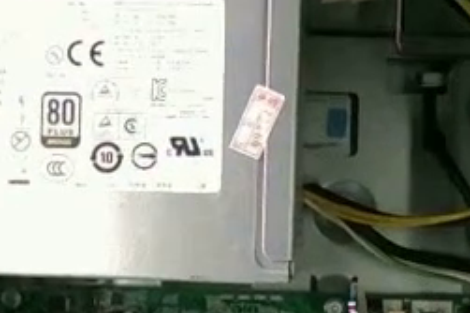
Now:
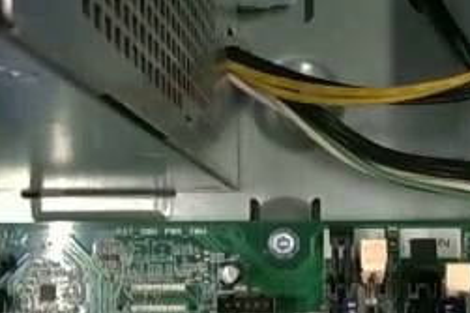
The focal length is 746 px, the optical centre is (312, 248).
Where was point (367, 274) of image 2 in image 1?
out of view
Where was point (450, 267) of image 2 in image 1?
out of view
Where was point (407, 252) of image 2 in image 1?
out of view
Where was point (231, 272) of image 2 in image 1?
out of view
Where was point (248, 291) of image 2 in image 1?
out of view
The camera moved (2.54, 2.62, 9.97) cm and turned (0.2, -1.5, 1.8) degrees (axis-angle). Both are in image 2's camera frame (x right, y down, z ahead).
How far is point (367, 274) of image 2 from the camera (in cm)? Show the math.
Same point in image 1: out of view, so can't triangulate
Depth by eye ~ 18.9 cm
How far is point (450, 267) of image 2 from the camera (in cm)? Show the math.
Same point in image 1: out of view, so can't triangulate
Depth by eye ~ 18.3 cm
